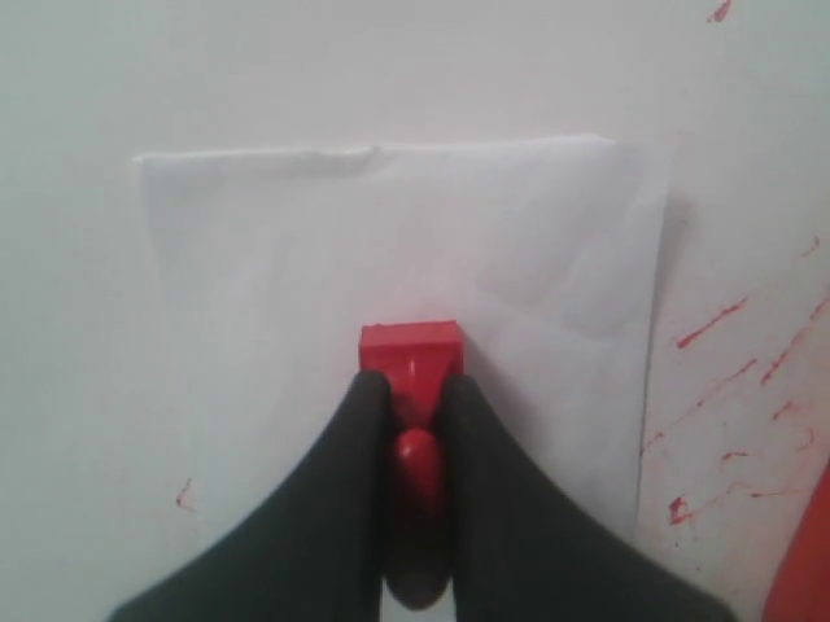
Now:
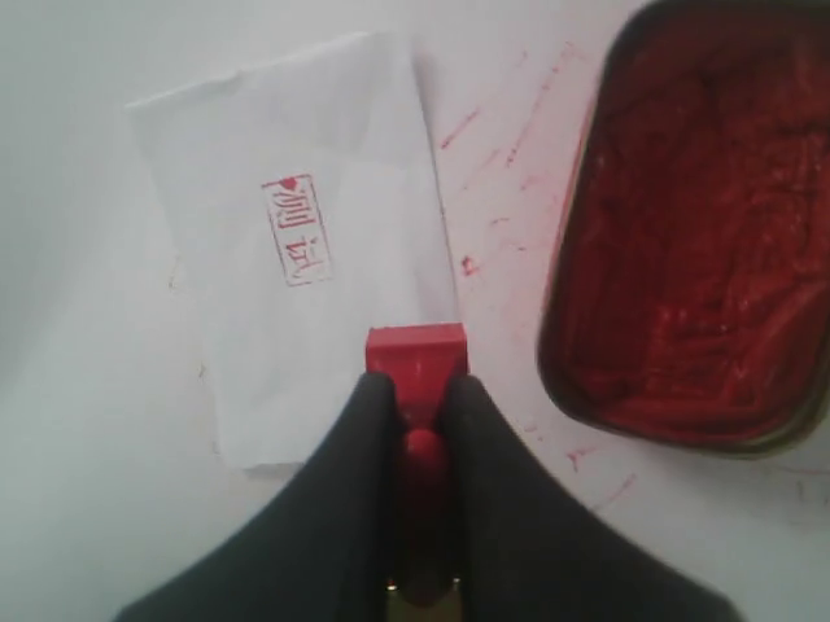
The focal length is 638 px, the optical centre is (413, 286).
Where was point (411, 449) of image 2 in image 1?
moved
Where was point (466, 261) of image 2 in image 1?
[676, 504]
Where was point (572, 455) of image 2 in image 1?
out of view
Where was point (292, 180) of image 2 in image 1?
hidden
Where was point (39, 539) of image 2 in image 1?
out of view
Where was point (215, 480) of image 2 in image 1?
out of view
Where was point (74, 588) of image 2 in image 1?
out of view
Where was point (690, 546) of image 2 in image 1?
out of view
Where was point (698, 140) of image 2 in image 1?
out of view
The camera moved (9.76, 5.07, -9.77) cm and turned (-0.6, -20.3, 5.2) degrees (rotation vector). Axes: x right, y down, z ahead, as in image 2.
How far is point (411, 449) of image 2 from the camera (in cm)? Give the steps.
Match in image 1: it moved, so can't triangulate
Depth ≈ 10.6 cm
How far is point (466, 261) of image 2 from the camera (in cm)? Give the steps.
Match in image 1: (676, 504)
Lens distortion: small
Corrected for the turn = (676, 504) rotated by (0.6, 20.3, -5.2) degrees = (1026, 510)
Shift in x = 1026 - 466 = 560 px
Pixels from centre = 1026 - 413 = 613 px
Depth = (focal length · move right - pixels from centre · move ahead) / shift = (638 · 9.76 - 613 · (-9.77)) / 560 = (6226.88 - (-5989.01)) / 560 = 12215.89 / 560 = 21.8 cm
